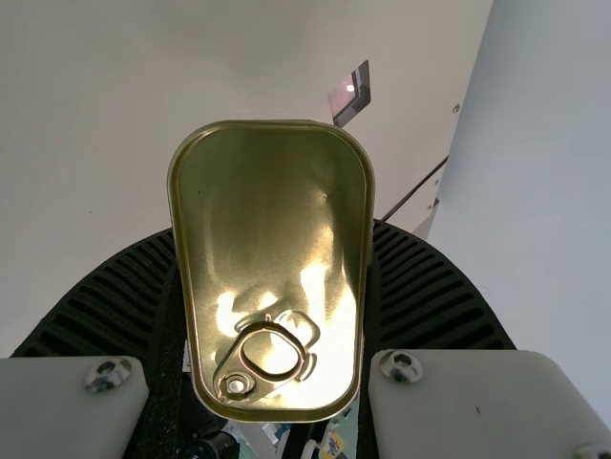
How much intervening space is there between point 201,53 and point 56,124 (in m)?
0.09

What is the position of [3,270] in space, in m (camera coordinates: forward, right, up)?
(0.229, -0.188, -0.029)

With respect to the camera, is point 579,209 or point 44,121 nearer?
point 44,121

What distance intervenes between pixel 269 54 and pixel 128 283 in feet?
0.69

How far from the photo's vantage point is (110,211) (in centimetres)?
25.7

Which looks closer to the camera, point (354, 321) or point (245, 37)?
point (354, 321)

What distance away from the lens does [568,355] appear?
3.284 ft

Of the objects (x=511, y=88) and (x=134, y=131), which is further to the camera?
(x=511, y=88)

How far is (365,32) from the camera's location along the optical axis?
1.034ft

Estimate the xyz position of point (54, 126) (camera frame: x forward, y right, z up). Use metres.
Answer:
(0.193, -0.131, 0.051)

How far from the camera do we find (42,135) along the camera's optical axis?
19.2 cm

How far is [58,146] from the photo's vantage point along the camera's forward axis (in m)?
0.20

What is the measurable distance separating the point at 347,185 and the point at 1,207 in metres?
0.20

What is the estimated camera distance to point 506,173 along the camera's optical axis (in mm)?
721

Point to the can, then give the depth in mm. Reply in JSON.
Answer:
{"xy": [272, 220], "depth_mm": 104}

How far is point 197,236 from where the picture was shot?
103 mm

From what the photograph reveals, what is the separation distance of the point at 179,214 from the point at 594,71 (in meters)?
0.56

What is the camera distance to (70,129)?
20.0 centimetres
